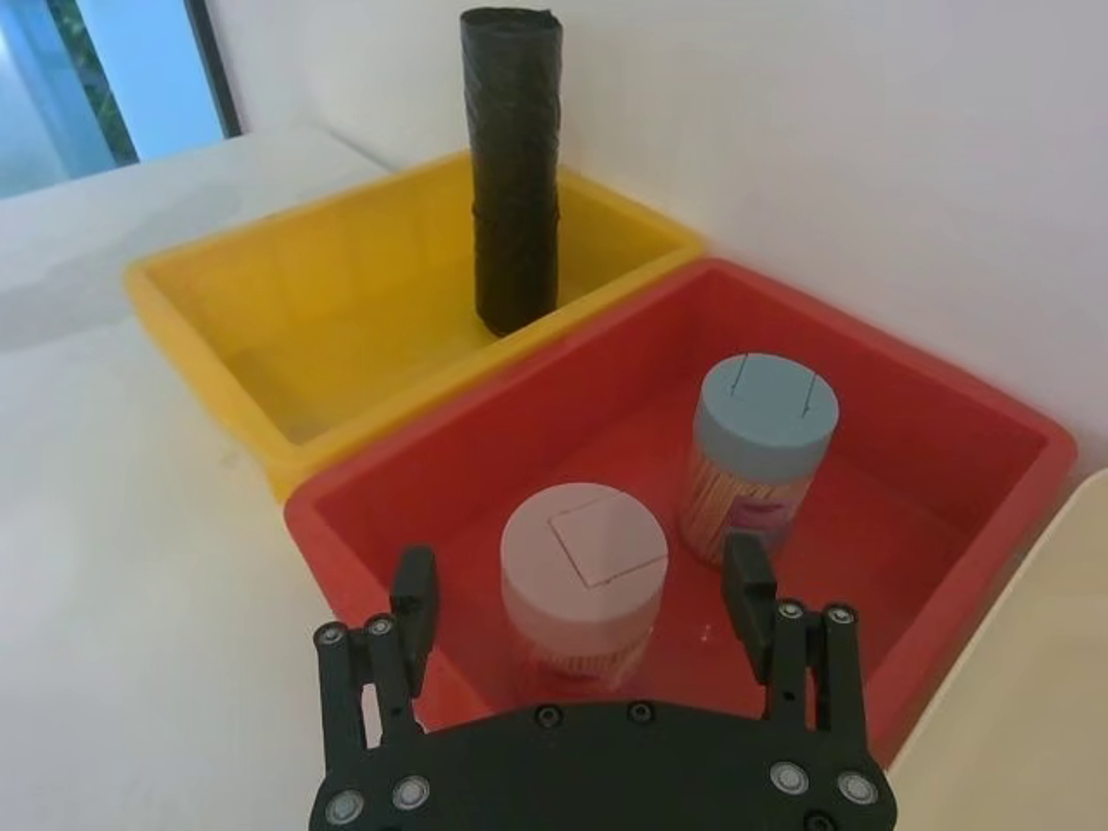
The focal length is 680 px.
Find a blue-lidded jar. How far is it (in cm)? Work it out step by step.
Pixel: (762, 450)
Opposite edges: (692, 448), (814, 474)
Span in pixels = √((814 − 692)² + (474 − 448)²) = 125 px
Actual span ≈ 4.4 cm
Distance from the camera = focal length × actual span ÷ span in pixels = 680 × 4.4 ÷ 125 = 23.9 cm
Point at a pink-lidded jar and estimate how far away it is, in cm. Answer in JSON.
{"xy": [584, 561], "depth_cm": 19.5}
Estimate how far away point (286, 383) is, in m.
0.363
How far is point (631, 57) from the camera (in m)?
0.340
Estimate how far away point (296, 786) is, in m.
0.228
